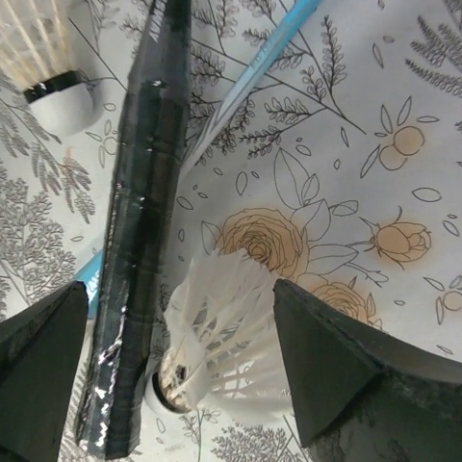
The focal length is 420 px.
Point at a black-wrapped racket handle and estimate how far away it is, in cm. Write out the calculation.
Position in the image: (141, 221)
Edges: (107, 223), (165, 232)
Span in pixels = sqrt((165 - 107)**2 + (232 - 223)**2) = 59 px
Physical span ~ 2.3 cm
Distance from the camera = focal length * physical span / span in pixels = 420 * 2.3 / 59 = 16.4 cm
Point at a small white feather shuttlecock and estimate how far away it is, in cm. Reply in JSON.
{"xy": [222, 328], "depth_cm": 18.7}
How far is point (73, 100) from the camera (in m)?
0.178
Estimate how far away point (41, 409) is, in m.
0.101
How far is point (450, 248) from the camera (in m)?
0.156
